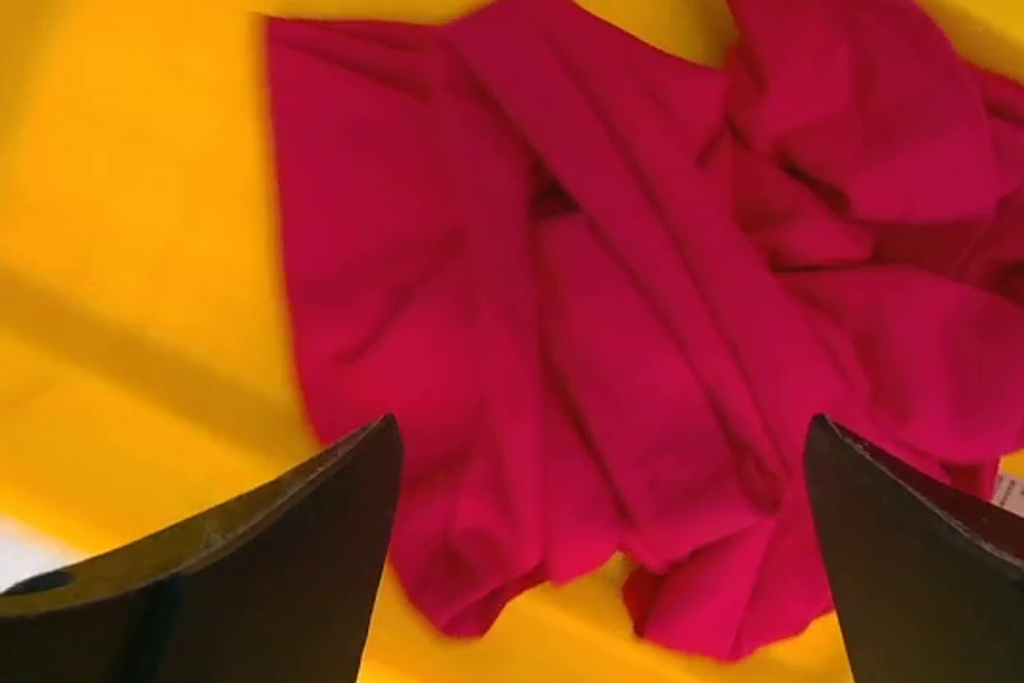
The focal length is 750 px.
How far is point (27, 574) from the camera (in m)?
0.27
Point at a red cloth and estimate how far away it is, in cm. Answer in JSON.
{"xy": [603, 258], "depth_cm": 20.7}
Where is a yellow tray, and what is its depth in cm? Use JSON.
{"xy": [142, 325], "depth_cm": 25.1}
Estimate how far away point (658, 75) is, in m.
0.20
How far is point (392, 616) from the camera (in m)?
0.22
